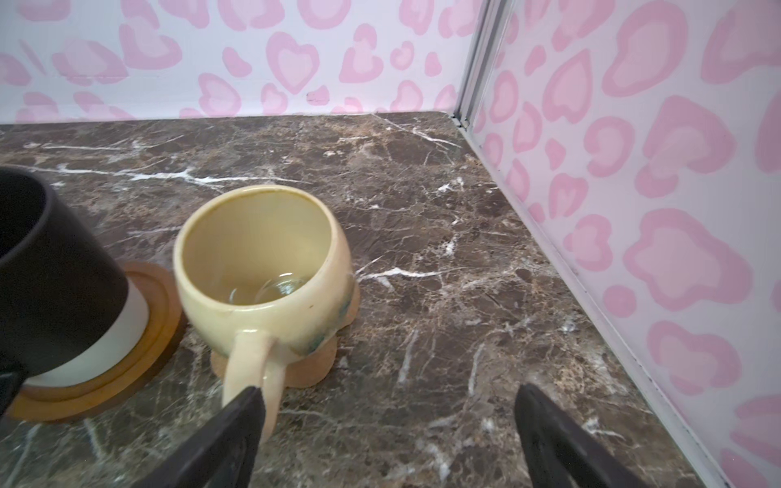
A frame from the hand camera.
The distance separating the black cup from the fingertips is 18 cm.
